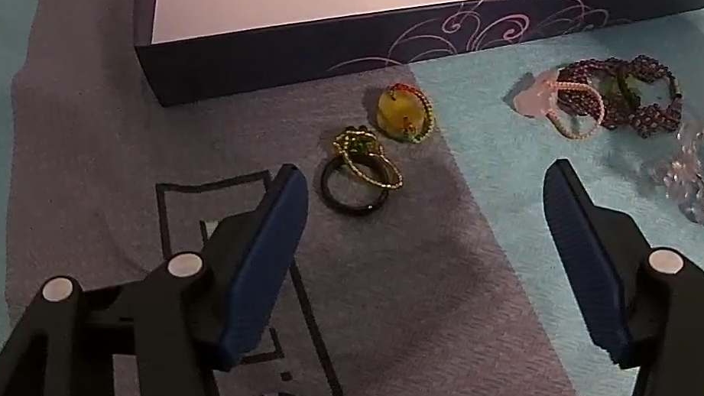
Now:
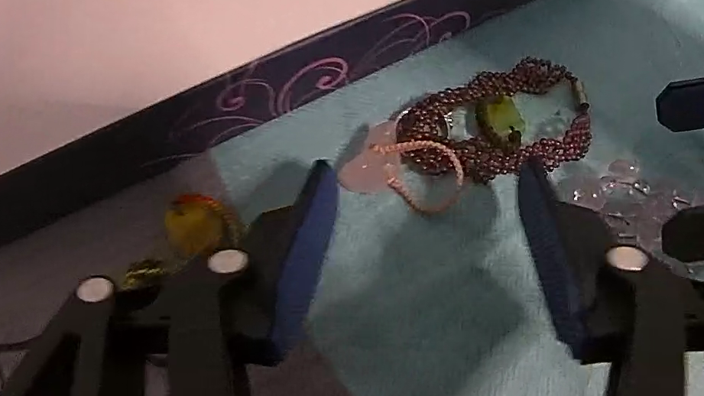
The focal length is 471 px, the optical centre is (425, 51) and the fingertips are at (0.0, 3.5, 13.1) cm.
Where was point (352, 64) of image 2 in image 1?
[531, 26]
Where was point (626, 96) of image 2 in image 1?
out of view
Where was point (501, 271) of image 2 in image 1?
[618, 189]
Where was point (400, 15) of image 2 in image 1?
out of view
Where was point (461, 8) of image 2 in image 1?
[604, 7]
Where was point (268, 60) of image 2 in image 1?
[486, 2]
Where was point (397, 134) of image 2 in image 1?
[558, 78]
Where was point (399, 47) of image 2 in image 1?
[562, 23]
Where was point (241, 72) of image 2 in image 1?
[470, 3]
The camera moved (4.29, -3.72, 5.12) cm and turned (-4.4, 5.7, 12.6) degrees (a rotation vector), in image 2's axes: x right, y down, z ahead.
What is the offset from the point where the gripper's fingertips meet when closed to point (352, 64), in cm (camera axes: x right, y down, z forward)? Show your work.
Match in image 1: (531, 26)
Lens distortion: small
With the camera's turn undone = (531, 26) rotated by (4.4, -5.7, -12.6) degrees = (472, -27)
Parallax in x = 472 − 352 = 120 px
Pixels from centre = 472 − 425 = 47 px
Depth = (focal length × move right − pixels from centre × move ahead) ÷ parallax = (471 × 4.29 − 47 × 5.12) ÷ 120 = (2020.59 − 240.64) ÷ 120 = 1779.95 ÷ 120 = 14.8 cm
Right of the camera = (x − centre x) × depth ÷ focal length = (352 − 425) × 14.8 ÷ 471 = -2.3 cm
Down from the camera = (y − centre y) × depth ÷ focal length = (64 − 51) × 14.8 ÷ 471 = 0.4 cm
Offset = (right, down, depth) − fingertips = (-2.3, 0.4, 14.8) − (0.0, 3.5, 13.1) = (-2.3, -3.1, 1.7) cm
Would closing now pinch that exact spot? no
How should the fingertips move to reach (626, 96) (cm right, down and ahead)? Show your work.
Match in image 1: out of view, so can't triangulate
Depth ≈ 16.3 cm
Right of the camera ≈ 7.5 cm
Down from the camera ≈ 1.7 cm
Offset = (right, down, depth) − fingertips = (7.5, 1.7, 16.3) − (0.0, 3.5, 13.1) = (7.5, -1.8, 3.2) cm
Would closing now pinch that exact spot? no
